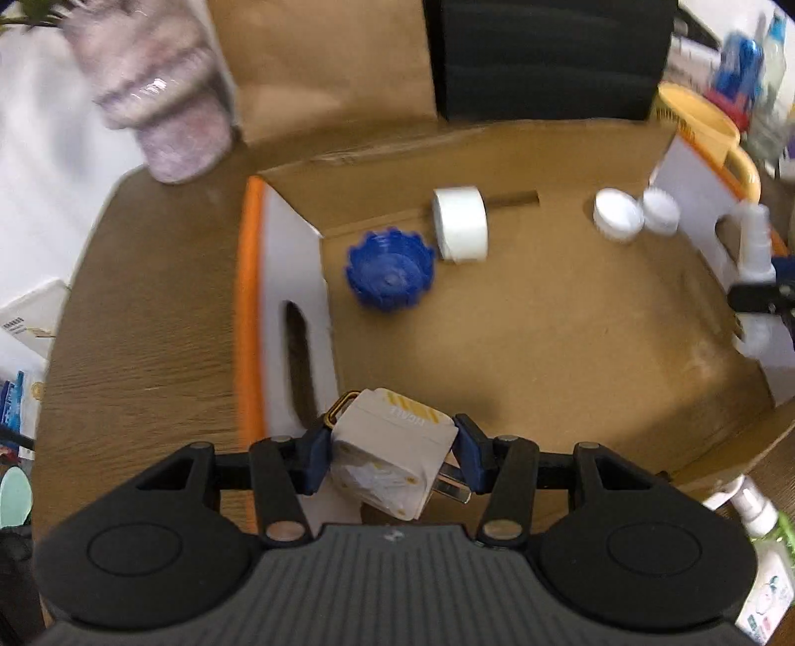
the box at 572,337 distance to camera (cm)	20.5
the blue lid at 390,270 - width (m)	0.052
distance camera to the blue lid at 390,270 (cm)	21.7
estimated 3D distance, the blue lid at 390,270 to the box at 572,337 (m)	0.117
